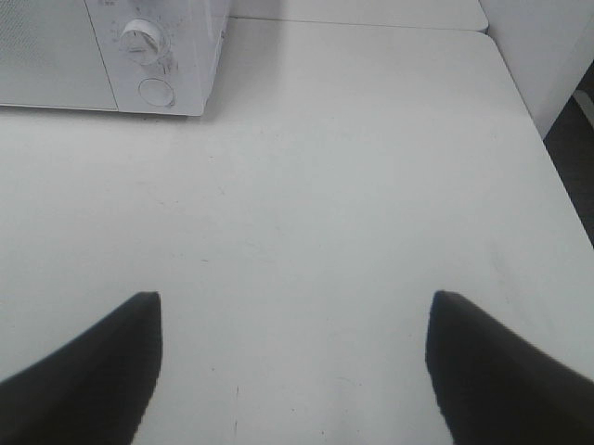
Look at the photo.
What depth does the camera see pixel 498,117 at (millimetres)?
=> 565 mm
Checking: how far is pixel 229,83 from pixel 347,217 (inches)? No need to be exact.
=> 10 in
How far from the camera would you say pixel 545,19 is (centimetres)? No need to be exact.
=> 56 cm
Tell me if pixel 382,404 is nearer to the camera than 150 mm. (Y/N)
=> N
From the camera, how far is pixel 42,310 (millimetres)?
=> 376 mm
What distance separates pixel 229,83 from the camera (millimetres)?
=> 582 mm
